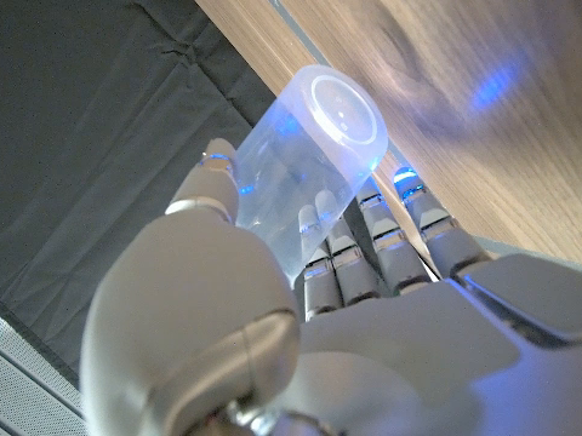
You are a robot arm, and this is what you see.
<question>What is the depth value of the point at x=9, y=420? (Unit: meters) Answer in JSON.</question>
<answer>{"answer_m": 1.072}</answer>
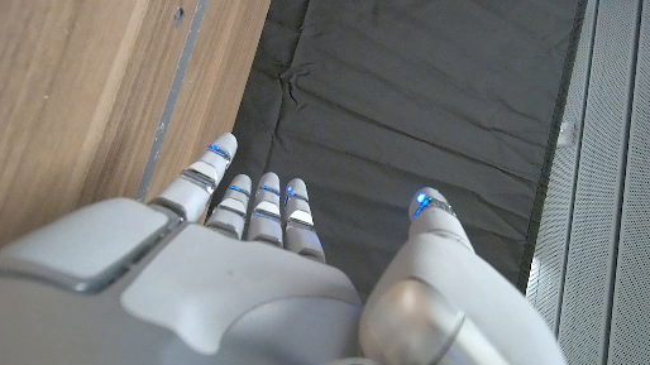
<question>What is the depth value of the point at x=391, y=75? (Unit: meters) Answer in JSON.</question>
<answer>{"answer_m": 0.696}</answer>
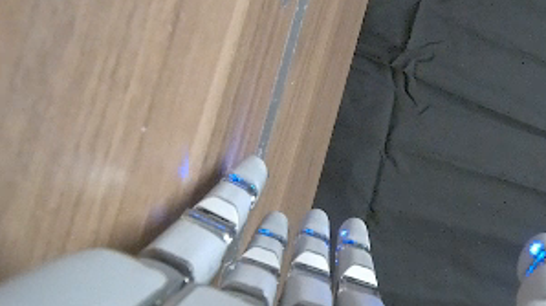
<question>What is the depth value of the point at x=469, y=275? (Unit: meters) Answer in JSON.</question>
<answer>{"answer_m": 0.544}</answer>
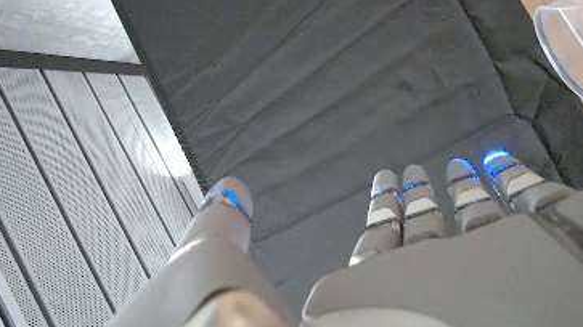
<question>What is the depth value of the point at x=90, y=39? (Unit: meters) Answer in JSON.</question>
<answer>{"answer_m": 1.758}</answer>
